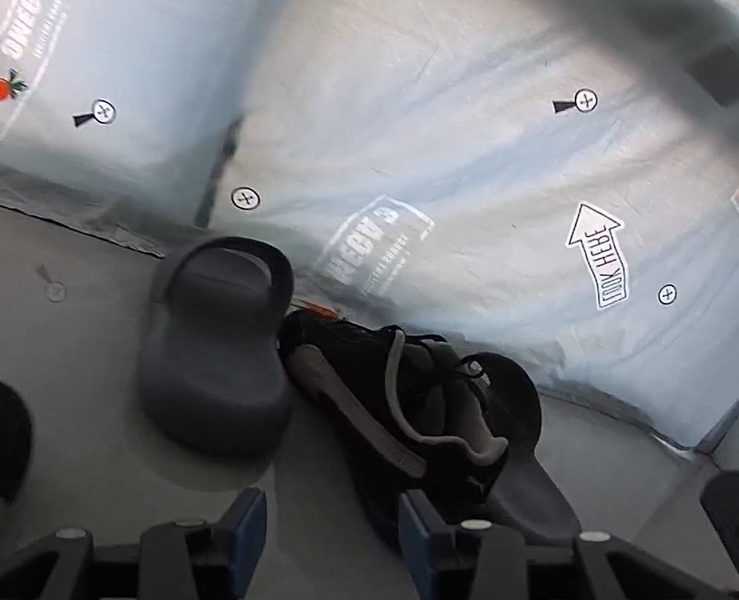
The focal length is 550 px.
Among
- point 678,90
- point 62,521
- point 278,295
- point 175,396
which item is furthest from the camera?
point 678,90

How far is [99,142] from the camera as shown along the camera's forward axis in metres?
0.516

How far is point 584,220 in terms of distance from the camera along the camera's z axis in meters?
0.585

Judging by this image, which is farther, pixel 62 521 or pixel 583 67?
pixel 583 67

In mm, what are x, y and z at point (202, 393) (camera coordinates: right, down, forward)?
(-92, 51, 289)

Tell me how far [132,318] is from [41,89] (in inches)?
12.50

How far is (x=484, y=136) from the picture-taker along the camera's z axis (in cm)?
54.3

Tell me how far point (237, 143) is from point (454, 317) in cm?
30.3

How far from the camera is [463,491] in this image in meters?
0.264

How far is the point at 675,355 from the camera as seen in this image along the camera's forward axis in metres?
0.686

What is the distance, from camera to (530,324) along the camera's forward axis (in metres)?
0.628

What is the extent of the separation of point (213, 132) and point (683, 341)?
0.655 m

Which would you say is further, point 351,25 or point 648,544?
point 351,25

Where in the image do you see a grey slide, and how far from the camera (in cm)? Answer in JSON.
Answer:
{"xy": [217, 357], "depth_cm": 32.8}

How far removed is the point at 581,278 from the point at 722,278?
24.2 centimetres

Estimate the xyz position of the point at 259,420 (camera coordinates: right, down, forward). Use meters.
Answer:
(-0.062, 0.068, 0.299)

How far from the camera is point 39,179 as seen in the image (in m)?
0.503

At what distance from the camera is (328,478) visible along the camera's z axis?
12.50 inches

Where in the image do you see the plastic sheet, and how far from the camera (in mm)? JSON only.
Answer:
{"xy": [436, 78], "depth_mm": 507}
